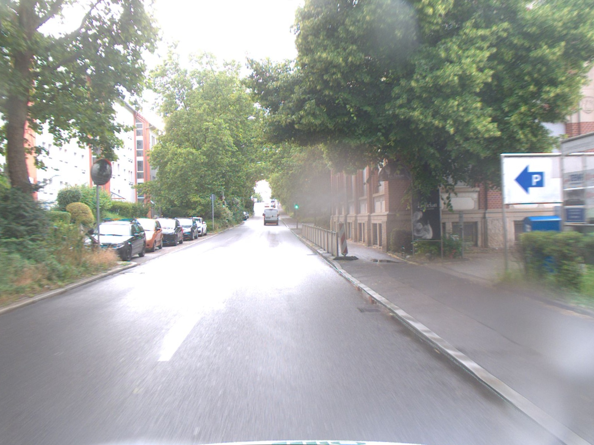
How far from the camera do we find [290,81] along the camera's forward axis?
62.2ft

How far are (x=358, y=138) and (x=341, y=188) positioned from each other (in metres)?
23.0

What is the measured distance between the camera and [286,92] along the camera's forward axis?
754 inches

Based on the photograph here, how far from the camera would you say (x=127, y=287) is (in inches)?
541

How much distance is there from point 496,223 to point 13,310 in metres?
18.2

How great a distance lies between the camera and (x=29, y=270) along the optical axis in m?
12.4

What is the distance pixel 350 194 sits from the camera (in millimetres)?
36376

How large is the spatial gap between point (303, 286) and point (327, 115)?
5467 millimetres

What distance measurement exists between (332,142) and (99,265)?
8845 millimetres

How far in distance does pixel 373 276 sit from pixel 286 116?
19.2 feet

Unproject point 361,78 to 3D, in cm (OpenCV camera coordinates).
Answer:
(179, -378, 1656)

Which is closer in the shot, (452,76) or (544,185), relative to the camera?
(544,185)

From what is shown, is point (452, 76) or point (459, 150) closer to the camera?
point (452, 76)

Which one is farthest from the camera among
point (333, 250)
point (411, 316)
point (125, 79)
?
point (333, 250)

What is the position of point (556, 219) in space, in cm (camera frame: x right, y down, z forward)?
(508, -5, 1182)

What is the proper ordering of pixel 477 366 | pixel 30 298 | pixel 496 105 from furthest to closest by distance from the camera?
pixel 496 105, pixel 30 298, pixel 477 366

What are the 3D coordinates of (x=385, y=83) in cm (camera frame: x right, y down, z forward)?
(288, -431, 1947)

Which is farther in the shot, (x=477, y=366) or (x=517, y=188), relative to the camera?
(x=517, y=188)

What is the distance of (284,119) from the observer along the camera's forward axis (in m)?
17.3

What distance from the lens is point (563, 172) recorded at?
12.4m

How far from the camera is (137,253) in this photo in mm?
24119

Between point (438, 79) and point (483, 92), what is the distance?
273 cm

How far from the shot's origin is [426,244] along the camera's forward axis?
2031 cm
